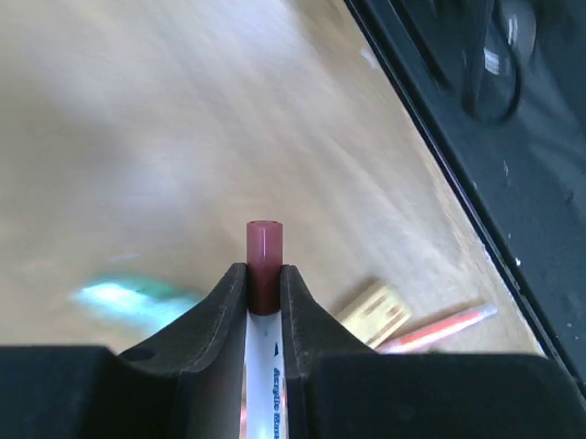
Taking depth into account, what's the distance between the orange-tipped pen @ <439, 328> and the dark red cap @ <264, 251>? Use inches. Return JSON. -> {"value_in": 5.1}
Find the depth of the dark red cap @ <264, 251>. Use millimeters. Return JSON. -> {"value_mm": 136}
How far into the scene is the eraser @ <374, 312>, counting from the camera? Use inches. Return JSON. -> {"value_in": 8.1}
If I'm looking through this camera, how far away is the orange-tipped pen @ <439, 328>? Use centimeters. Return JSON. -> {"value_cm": 22.1}
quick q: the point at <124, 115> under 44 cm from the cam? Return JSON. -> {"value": true}
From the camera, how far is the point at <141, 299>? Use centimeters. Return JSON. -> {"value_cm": 19.4}
